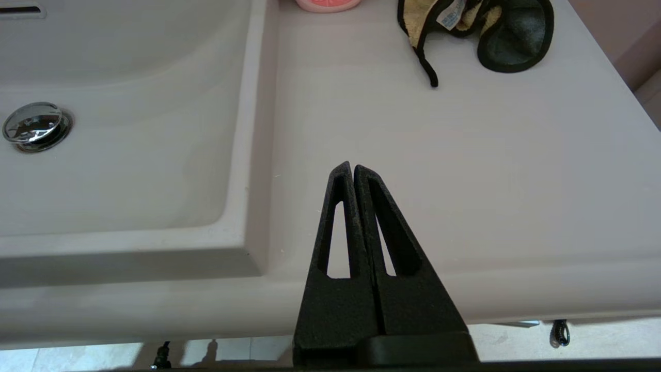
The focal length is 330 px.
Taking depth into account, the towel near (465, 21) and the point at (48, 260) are 0.400 m apart.
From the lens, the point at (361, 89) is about 0.329 m away.
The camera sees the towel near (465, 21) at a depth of 0.335 m.
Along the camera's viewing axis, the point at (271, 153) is 0.288 m out.
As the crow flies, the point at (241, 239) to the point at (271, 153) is 0.108 m.
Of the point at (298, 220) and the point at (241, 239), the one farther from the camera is the point at (298, 220).
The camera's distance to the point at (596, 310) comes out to 0.240 m.
